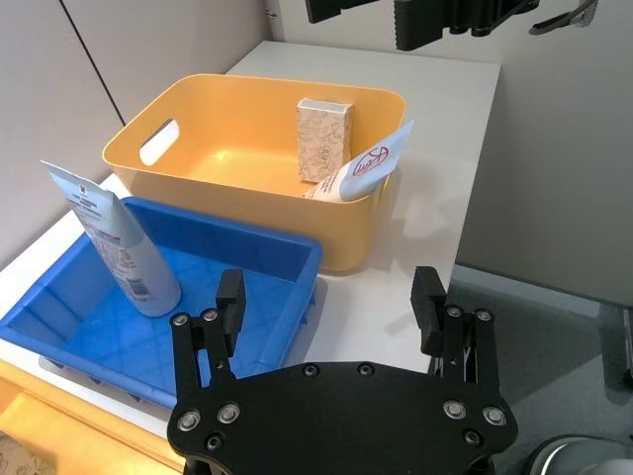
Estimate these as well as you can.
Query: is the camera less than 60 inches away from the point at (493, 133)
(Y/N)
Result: Y.
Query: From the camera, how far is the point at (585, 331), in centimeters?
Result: 119.0 centimeters.
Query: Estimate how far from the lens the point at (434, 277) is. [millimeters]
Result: 165 millimeters.
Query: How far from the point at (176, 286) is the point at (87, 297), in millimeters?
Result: 96 millimeters.
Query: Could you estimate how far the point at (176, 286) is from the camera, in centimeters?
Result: 41.4 centimeters.
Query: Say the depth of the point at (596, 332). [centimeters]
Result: 118.3 centimeters.
